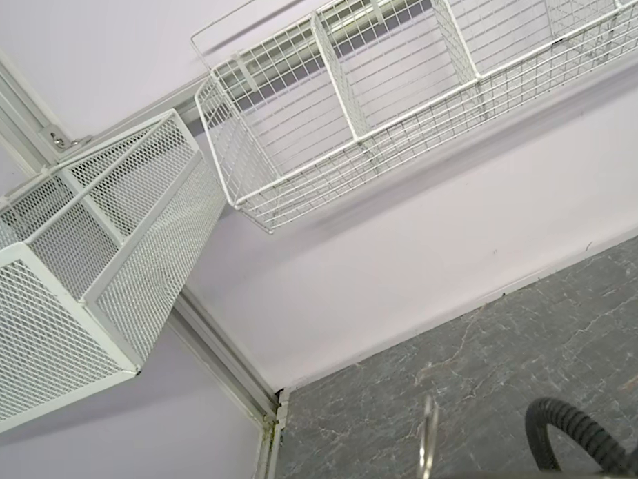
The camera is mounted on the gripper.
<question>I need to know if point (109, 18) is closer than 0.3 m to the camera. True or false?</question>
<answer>False.</answer>
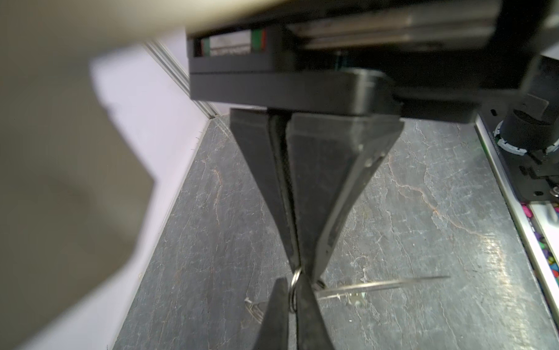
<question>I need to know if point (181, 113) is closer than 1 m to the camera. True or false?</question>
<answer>True.</answer>
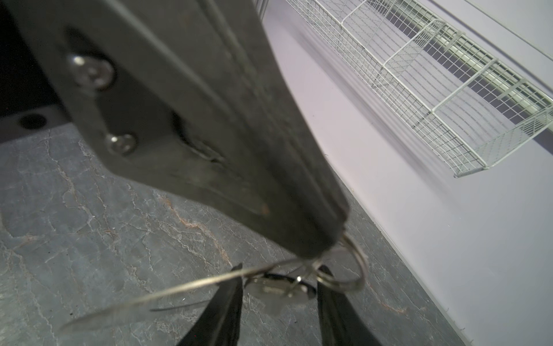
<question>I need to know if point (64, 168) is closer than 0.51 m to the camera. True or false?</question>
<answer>True.</answer>
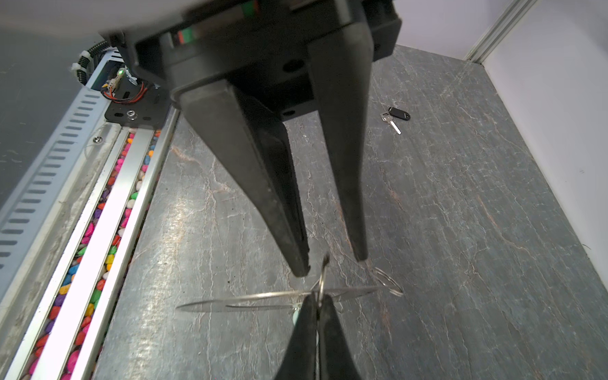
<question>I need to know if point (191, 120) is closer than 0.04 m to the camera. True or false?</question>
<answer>False.</answer>
